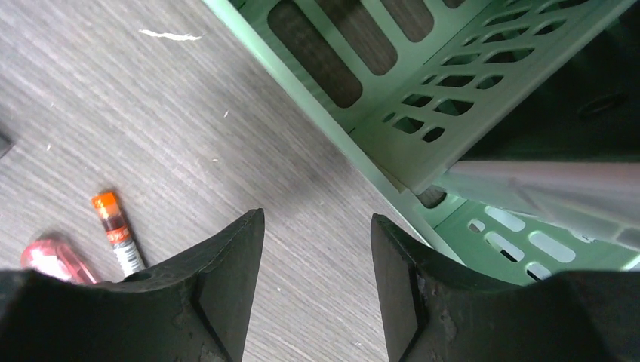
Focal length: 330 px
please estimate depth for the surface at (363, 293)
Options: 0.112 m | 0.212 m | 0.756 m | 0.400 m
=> 0.212 m
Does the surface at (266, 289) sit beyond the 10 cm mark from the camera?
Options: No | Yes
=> Yes
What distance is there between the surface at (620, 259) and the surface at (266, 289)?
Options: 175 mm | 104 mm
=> 175 mm
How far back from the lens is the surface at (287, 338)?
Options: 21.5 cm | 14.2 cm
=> 21.5 cm
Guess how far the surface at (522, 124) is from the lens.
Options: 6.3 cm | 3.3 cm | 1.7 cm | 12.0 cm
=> 12.0 cm
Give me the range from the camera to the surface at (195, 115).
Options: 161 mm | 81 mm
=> 161 mm
